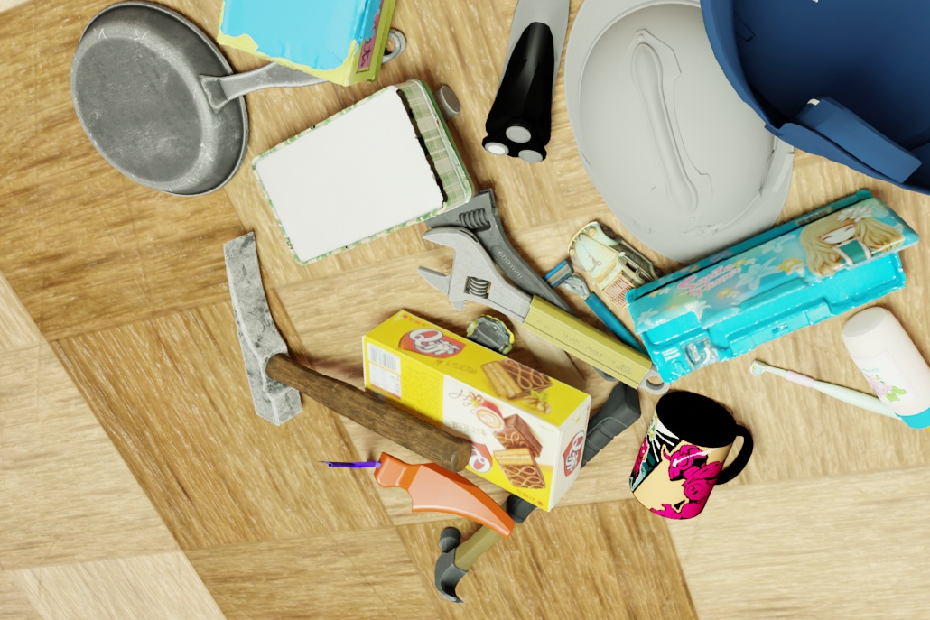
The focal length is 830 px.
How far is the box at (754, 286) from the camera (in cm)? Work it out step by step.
Edges: (642, 344), (909, 227)
Physical size ≈ 24.1 cm
Size in the image = √((909 - 642)² + (344 - 227)²) = 292 px
Distance from the camera = focal length × physical size / size in the image = 830 × 24.1 / 292 = 68.5 cm
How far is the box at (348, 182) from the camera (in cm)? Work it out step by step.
Edges: (273, 210), (451, 134)
Physical size ≈ 17.3 cm
Size in the image = √((451 - 273)² + (210 - 134)²) = 194 px
Distance from the camera = focal length × physical size / size in the image = 830 × 17.3 / 194 = 74.0 cm
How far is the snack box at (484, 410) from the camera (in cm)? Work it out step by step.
Edges: (361, 349), (581, 460)
Physical size ≈ 24.2 cm
Size in the image = √((581 - 361)² + (460 - 349)²) = 246 px
Distance from the camera = focal length × physical size / size in the image = 830 × 24.2 / 246 = 81.7 cm
